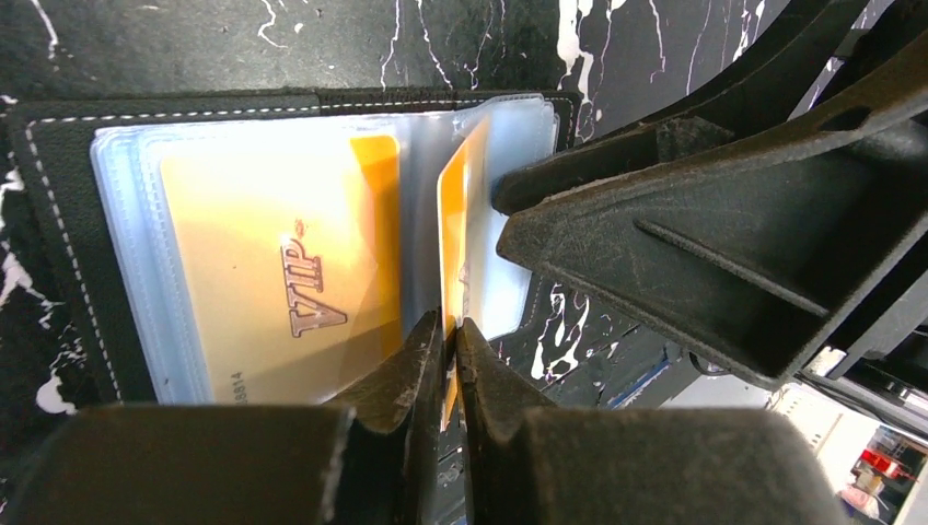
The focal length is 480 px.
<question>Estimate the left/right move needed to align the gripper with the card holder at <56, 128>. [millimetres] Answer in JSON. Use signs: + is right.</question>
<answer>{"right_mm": -72}</answer>
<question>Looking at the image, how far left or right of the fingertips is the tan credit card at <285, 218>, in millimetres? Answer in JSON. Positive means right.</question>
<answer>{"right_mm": -39}</answer>
